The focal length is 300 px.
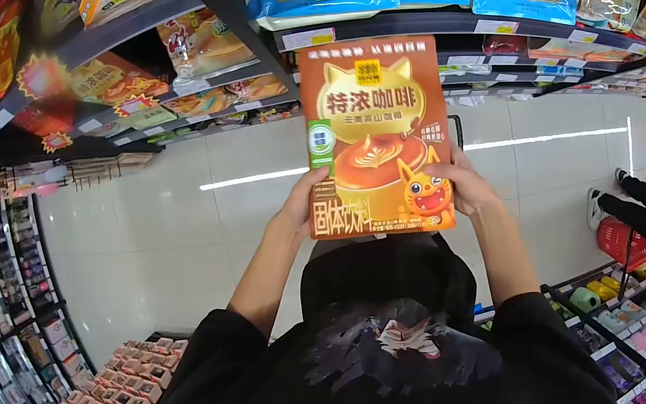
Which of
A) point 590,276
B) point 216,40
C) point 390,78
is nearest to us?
point 390,78

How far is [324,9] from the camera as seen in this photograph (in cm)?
40.8

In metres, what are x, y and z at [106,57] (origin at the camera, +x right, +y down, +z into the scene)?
(-0.427, -0.265, 0.420)

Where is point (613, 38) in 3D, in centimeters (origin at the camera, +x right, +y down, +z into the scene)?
(72.4, -40.4, 39.9)

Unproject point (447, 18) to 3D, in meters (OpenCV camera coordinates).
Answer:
(0.221, -0.333, 0.440)

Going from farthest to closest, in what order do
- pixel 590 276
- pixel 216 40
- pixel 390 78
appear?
pixel 590 276 → pixel 216 40 → pixel 390 78

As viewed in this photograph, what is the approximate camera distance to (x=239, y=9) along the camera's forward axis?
36.0 cm

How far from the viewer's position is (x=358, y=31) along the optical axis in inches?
18.82

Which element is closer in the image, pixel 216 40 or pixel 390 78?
pixel 390 78

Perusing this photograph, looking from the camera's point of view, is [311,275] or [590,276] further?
[590,276]

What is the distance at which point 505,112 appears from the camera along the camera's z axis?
1.26m

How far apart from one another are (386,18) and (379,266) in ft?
1.48

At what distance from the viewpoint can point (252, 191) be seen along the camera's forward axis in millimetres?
1387

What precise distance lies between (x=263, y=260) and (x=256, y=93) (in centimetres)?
62.0

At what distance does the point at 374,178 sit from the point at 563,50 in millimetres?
750

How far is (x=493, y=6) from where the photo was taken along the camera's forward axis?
37.9cm

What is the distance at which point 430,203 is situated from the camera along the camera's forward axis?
1.258ft

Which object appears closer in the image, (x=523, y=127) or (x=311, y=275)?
(x=311, y=275)

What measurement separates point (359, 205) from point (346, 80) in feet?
0.57

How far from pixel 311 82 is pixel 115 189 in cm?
174.7

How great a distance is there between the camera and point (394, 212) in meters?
0.39

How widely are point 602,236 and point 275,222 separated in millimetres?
1888

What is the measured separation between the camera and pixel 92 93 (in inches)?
19.76
